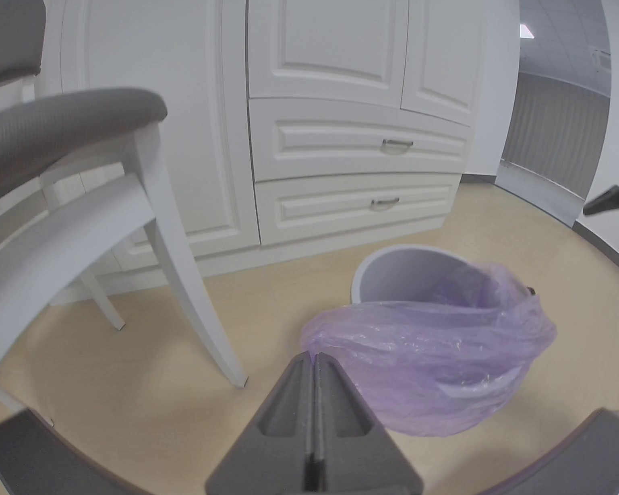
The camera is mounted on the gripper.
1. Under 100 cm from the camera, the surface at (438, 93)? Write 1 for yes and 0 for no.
1
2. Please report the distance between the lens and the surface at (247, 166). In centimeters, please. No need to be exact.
44 cm
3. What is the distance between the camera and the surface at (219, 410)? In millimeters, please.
299 mm
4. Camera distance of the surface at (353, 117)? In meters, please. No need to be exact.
0.45 m
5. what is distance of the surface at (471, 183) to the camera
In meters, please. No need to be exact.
1.55 m
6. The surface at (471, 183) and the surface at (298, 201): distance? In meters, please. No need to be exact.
1.86 m
